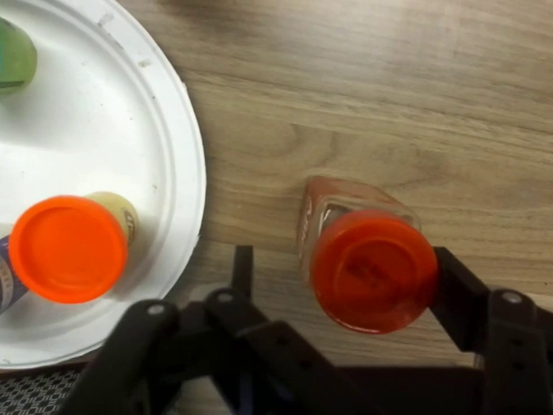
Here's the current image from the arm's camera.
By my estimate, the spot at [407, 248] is 5.0 inches from the camera.
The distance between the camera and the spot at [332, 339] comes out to 10.8 inches.
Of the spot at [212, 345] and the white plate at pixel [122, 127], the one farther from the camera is the white plate at pixel [122, 127].
